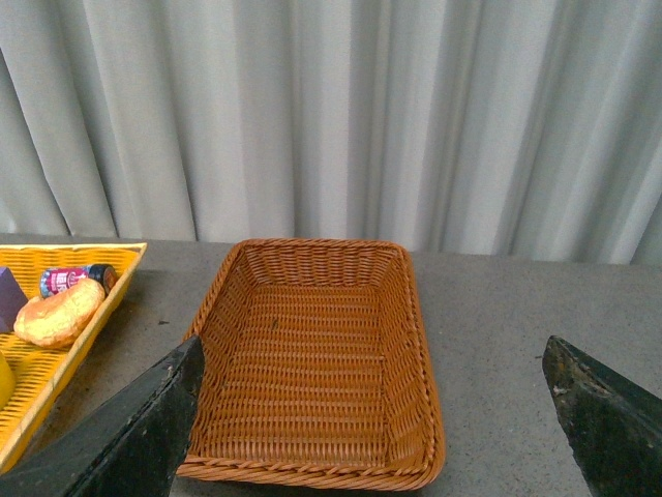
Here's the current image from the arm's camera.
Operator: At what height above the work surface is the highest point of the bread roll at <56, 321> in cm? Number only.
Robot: 5.9
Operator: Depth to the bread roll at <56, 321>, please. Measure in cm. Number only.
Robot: 46.0
